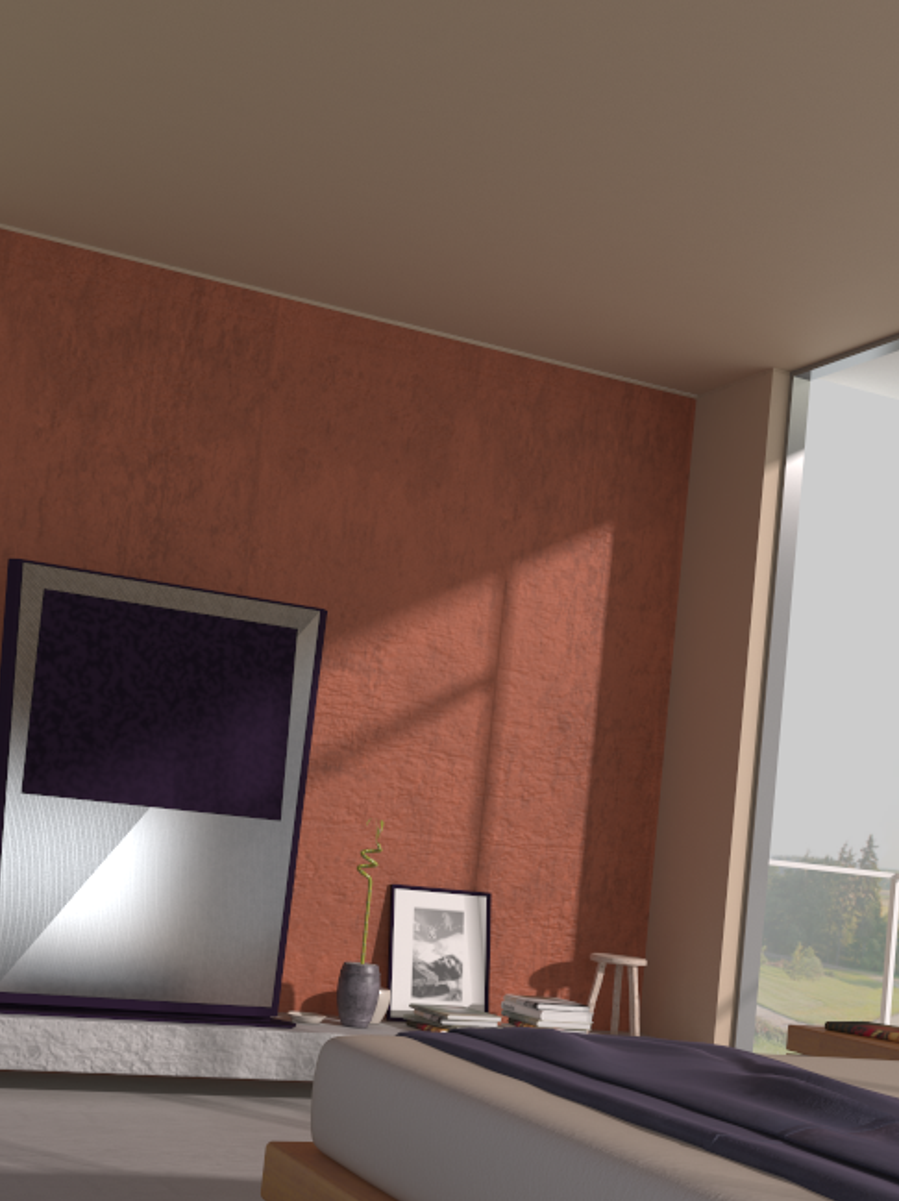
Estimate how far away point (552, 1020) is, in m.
6.629
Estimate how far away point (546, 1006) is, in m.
6.639
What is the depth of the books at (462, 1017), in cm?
649.7
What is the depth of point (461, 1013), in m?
6.494
